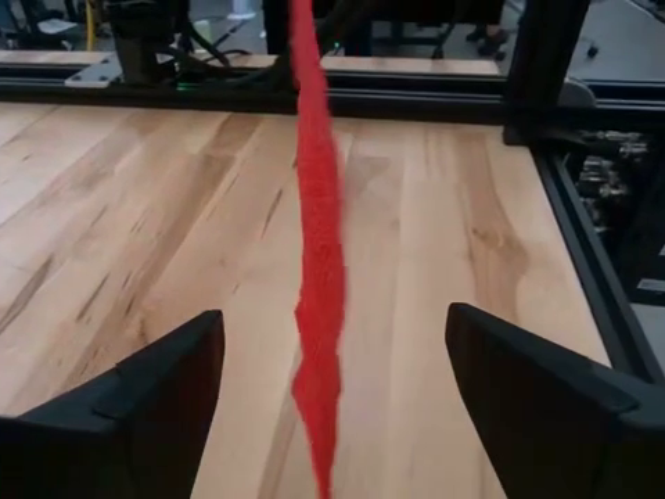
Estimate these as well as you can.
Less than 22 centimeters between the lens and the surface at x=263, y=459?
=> Yes.
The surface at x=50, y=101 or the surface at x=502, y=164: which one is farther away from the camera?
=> surface at x=50, y=101
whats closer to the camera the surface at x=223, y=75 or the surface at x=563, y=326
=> surface at x=563, y=326
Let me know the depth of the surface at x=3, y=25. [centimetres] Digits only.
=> 360.8
